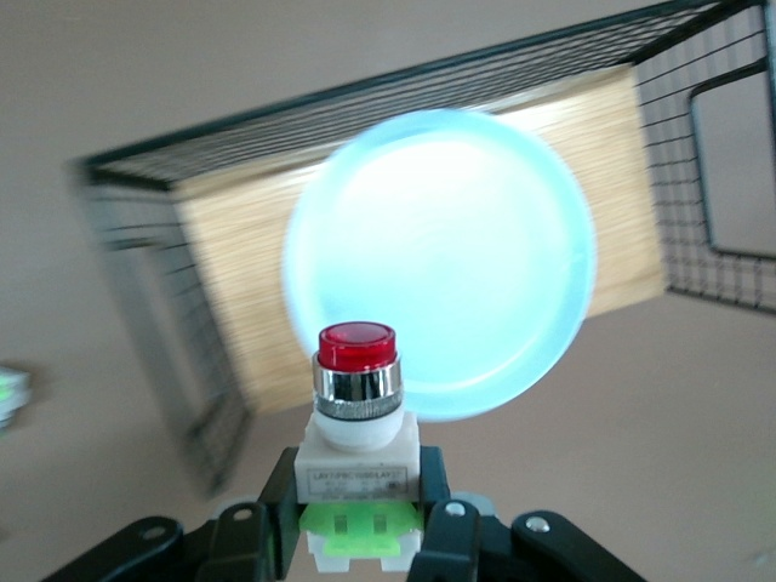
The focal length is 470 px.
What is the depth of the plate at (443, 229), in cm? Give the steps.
Real span ~ 19.1 cm
Edge pixels: (310, 182), (575, 333)
Apparent span = sqrt((575 - 310)**2 + (333 - 182)**2) = 305 px
Depth = focal length * real span / apparent span = 470 * 19.1 / 305 = 29.4 cm
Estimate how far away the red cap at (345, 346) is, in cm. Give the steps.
Real span ~ 2.2 cm
Edge pixels: (319, 346), (394, 346)
Apparent span = 394 - 319 = 75 px
Depth = focal length * real span / apparent span = 470 * 2.2 / 75 = 13.8 cm
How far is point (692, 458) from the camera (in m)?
0.54
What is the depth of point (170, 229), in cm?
27.6
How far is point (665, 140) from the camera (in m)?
0.46
